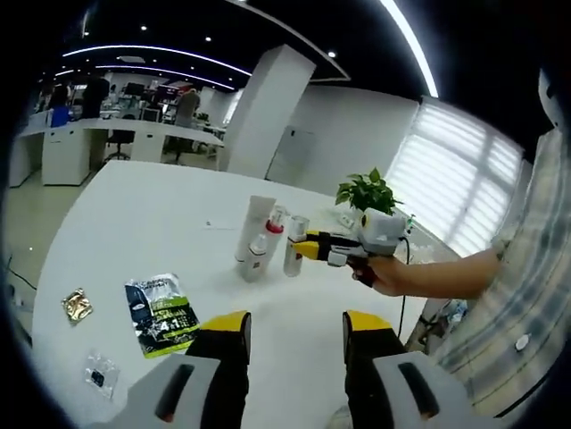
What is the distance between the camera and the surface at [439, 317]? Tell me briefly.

The depth of the surface at [439, 317] is 116.7 cm.

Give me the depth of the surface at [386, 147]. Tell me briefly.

The camera sees the surface at [386, 147] at a depth of 220.6 cm.

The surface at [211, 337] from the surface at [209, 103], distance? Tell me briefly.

Going straight from the surface at [211, 337] to the surface at [209, 103] covers 669.4 cm.

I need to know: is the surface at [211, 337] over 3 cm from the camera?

yep

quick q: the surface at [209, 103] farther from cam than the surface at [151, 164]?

yep

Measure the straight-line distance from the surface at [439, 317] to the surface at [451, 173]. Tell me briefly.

Taking depth into account, the surface at [439, 317] and the surface at [451, 173] are 161.9 cm apart.

